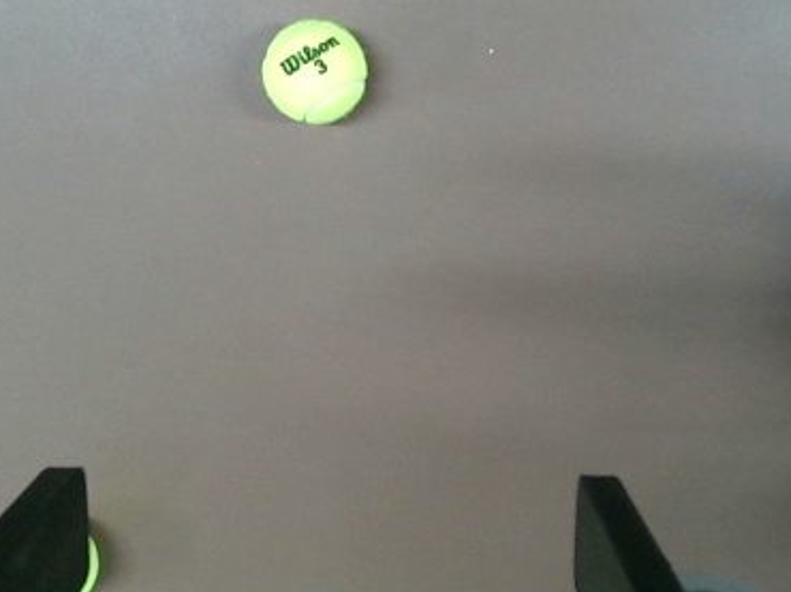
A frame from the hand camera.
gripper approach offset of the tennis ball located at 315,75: 37 centimeters
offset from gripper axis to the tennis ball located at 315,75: 3 centimeters left, then 11 centimeters up
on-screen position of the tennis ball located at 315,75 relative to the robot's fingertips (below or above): above
